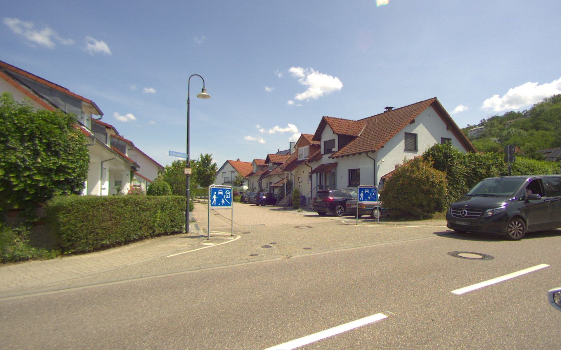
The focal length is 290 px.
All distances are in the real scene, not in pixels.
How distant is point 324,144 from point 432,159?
1228cm

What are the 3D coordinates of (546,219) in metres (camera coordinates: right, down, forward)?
(7.94, 1.22, 8.66)

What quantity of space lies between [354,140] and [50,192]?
20260 millimetres

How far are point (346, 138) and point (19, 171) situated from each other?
2172 cm

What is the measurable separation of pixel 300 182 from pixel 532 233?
23.5 metres

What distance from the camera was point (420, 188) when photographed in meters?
13.7

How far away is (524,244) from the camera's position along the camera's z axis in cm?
713

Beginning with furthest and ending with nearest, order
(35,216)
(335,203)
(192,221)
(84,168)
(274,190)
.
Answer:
1. (274,190)
2. (335,203)
3. (192,221)
4. (84,168)
5. (35,216)

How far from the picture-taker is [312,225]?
38.7 feet

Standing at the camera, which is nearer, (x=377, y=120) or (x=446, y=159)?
(x=446, y=159)

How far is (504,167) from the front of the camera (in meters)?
17.6

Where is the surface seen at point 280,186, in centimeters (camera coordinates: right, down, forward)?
(-30, 100, 3281)

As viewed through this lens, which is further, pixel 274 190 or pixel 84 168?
pixel 274 190

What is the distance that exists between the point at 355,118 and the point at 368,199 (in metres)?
15.2

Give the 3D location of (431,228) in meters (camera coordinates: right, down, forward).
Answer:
(5.19, 1.73, 10.02)

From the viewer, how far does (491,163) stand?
1671 cm

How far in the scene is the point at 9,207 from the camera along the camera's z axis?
254 inches

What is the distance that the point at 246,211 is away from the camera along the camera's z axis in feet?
67.9

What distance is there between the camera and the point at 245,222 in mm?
13627

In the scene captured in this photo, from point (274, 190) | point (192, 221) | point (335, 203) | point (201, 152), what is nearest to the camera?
point (192, 221)

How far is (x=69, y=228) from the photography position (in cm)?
628

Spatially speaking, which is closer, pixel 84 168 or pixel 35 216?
pixel 35 216

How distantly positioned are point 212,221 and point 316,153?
14.5 meters
